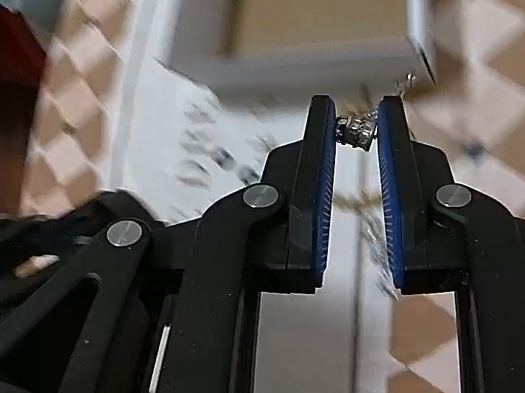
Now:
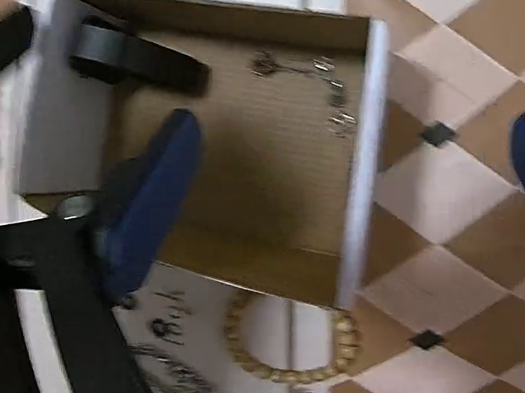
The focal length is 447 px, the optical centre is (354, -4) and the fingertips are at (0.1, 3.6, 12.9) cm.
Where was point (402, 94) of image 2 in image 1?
out of view
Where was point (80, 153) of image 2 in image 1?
[209, 38]
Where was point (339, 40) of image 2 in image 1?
out of view
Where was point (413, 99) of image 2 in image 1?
out of view
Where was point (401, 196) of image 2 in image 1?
[450, 39]
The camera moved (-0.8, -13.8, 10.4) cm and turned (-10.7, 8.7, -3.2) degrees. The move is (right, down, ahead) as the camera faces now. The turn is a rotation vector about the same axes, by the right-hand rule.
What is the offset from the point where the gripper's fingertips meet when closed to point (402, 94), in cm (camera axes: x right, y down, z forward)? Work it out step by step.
In image 1: out of view, so can't triangulate
Depth by eye: about 23.2 cm
Right of the camera: about 2.6 cm
Down from the camera: about 5.2 cm
Offset = (right, down, depth) - fingertips = (2.6, 5.2, 23.2) - (0.1, 3.6, 12.9) = (2.5, 1.6, 10.3) cm
Between the fingers? no
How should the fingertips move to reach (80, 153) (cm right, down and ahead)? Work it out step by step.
In image 1: (209, 38)
Lens distortion: too large to triangulate
Depth by eye: about 21.8 cm
Right of the camera: about -16.4 cm
Down from the camera: about 9.4 cm
Offset = (right, down, depth) - fingertips = (-16.4, 9.4, 21.8) - (0.1, 3.6, 12.9) = (-16.5, 5.8, 8.9) cm
Between the fingers? no
